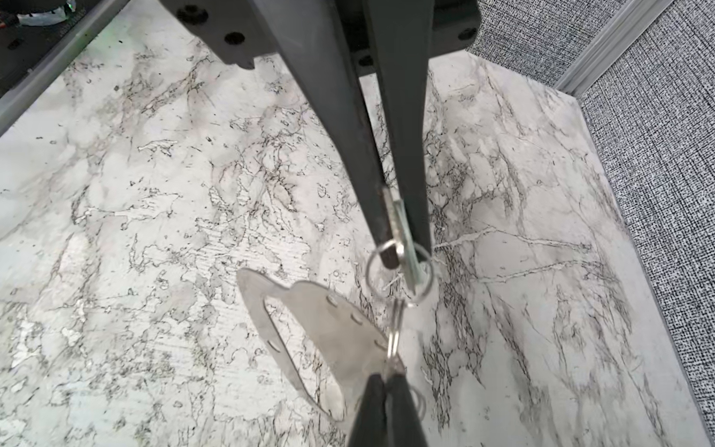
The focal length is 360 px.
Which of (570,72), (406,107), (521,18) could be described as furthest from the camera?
(570,72)

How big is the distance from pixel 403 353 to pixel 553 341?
0.172m

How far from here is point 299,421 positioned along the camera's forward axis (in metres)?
0.273

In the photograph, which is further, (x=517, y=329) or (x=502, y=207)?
(x=502, y=207)

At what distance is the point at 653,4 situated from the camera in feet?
1.777

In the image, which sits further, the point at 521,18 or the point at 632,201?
the point at 521,18

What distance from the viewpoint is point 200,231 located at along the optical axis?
316 millimetres

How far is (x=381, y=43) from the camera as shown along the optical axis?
8.6cm

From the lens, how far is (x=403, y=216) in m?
0.095

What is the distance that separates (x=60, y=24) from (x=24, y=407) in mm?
318

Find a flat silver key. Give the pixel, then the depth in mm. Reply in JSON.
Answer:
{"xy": [401, 228], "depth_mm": 94}

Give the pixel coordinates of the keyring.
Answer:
(320, 326)

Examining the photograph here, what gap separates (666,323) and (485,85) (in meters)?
0.409

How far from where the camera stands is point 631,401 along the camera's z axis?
0.362m

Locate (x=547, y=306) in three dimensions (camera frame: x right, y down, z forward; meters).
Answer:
(0.211, 0.085, 0.388)

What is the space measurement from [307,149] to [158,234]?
0.520 ft

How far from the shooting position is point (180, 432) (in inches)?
9.92

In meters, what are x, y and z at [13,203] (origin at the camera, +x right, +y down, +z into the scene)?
(-0.248, -0.015, 0.285)

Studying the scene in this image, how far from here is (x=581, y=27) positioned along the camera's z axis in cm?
61.0
